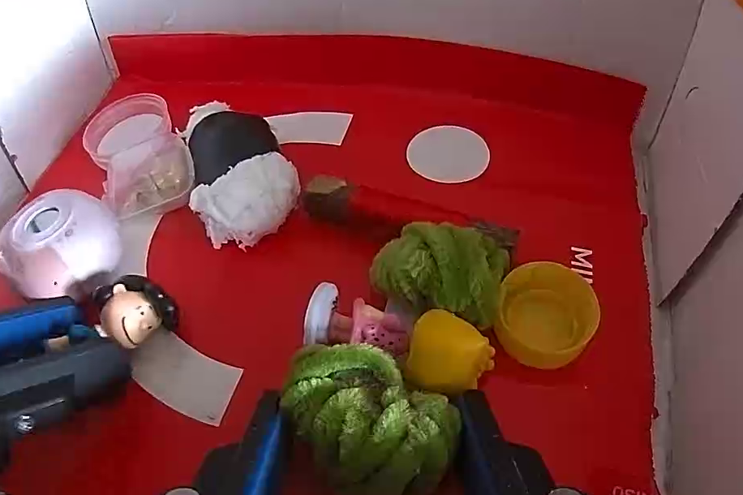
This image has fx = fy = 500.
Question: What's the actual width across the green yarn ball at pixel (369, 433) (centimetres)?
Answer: 3.0

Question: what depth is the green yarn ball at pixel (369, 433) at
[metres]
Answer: 0.101

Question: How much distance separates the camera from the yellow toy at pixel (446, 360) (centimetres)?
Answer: 12.0

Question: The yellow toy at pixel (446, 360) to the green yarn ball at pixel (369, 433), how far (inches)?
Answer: 1.2

